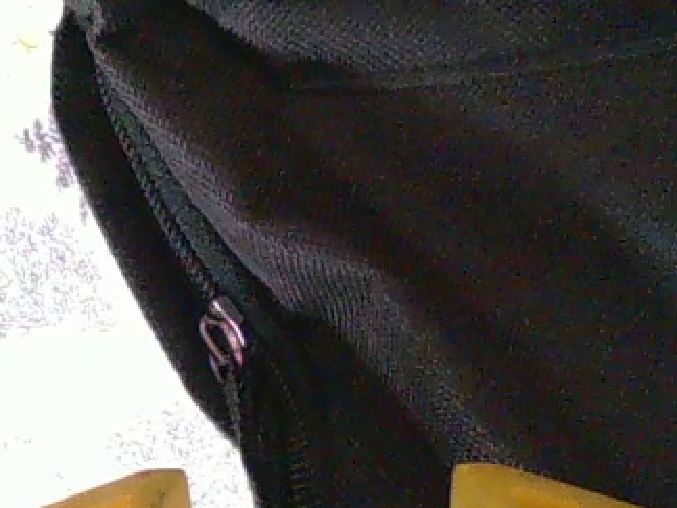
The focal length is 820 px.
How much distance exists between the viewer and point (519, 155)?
160mm

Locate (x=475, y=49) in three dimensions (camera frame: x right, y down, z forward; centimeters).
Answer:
(2.6, -3.9, 15.5)

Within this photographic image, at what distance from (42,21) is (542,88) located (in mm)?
174

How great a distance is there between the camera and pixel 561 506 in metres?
0.082

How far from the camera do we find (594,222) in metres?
0.157

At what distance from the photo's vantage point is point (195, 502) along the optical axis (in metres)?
0.291

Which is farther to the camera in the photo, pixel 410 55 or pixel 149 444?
pixel 149 444

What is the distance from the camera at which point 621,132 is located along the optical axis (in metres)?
0.155

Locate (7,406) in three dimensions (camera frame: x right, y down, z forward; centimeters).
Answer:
(-12.4, 5.7, 30.6)

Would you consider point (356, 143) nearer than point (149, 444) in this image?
Yes

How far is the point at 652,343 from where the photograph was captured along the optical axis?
155 millimetres

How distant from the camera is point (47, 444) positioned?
0.304 meters

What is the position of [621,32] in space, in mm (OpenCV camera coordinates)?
(53, -42, 153)

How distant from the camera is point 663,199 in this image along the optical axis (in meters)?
0.153

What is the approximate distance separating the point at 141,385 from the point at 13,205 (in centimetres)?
7.7

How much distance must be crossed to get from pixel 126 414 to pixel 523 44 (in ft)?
0.653

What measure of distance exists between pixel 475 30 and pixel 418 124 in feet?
0.069

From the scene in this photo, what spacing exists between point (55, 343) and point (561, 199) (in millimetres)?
200

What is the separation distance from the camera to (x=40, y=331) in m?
0.291

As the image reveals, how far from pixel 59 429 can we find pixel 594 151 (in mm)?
225
